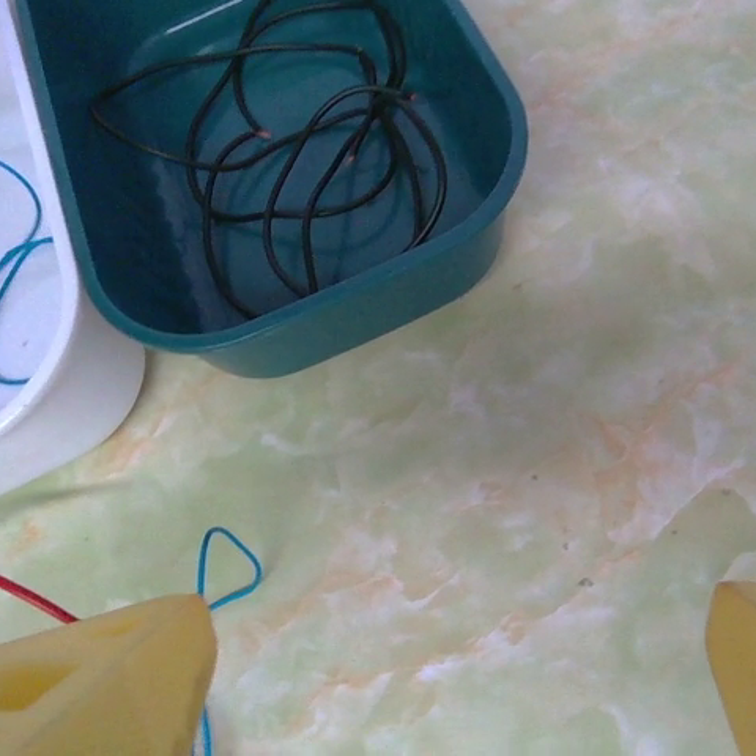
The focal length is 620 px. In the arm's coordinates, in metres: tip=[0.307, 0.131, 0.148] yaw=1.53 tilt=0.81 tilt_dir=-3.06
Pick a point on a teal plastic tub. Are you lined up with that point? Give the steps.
Teal plastic tub: at (134, 224)
Going straight down, the gripper lands at: (509, 616)
Error right in the image ≈ -0.149 m
Error up in the image ≈ 0.160 m
Image right, in the arm's axes = (cos(yaw), sin(yaw)) = (cos(1.53), sin(1.53)) = (0.041, 0.999)
Image up, in the arm's axes = (-sin(yaw), cos(yaw)) = (-0.999, 0.041)
Move = error right × image right + error up × image up = -0.149 × (0.041, 0.999) + 0.160 × (-0.999, 0.041) = (-0.166, -0.142) m
New position = tip + move = (0.307, 0.131) + (-0.166, -0.142) = (0.141, -0.011) m
Distance to move = √((-0.166)² + (-0.142)²) = 0.218 m
Lined up (within 0.02 m)? 0.218 ≥ 0.02, so no
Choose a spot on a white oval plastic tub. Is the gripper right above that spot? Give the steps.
White oval plastic tub: at (77, 397)
Going straight down, the gripper lands at: (509, 616)
Error right in the image ≈ -0.148 m
Error up in the image ≈ 0.077 m
Image right, in the arm's axes = (cos(yaw), sin(yaw)) = (cos(1.53), sin(1.53)) = (0.041, 0.999)
Image up, in the arm's axes = (-sin(yaw), cos(yaw)) = (-0.999, 0.041)
Move = error right × image right + error up × image up = -0.148 × (0.041, 0.999) + 0.077 × (-0.999, 0.041) = (-0.083, -0.145) m
New position = tip + move = (0.307, 0.131) + (-0.083, -0.145) = (0.224, -0.014) m
Distance to move = √((-0.083)² + (-0.145)²) = 0.167 m
Lined up (within 0.02 m)? 0.167 ≥ 0.02, so no
